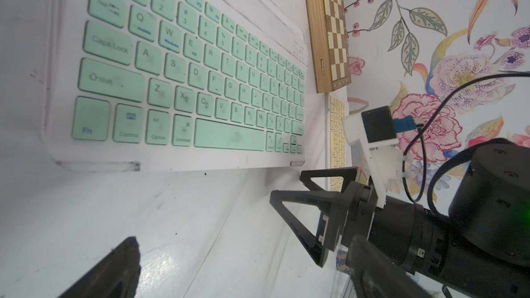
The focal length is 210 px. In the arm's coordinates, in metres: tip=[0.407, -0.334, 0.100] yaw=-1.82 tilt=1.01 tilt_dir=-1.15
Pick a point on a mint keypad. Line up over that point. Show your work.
Mint keypad: pixel (174, 74)
Where the gripper would land: (150, 212)
Offset right in the picture: about 0.000 m
Offset up in the picture: about 0.088 m
Picture right, in the arm's axes = (cos(yaw), sin(yaw)) = (cos(-1.82), sin(-1.82)) = (-0.247, -0.969)
Picture up, in the arm's axes = (-sin(yaw), cos(yaw)) = (0.969, -0.247)
Move = offset right * picture right + offset up * picture up = 0.000 * (-0.247, -0.969) + 0.088 * (0.969, -0.247) = (0.085, -0.022) m
New position = tip + move = (0.407, -0.334) + (0.085, -0.022) = (0.492, -0.356) m
Length of the move = sqrt(0.085^2 + (-0.022)^2) = 0.088 m
Lined up to begin with (within 0.02 m)? 0.088 >= 0.02, so no
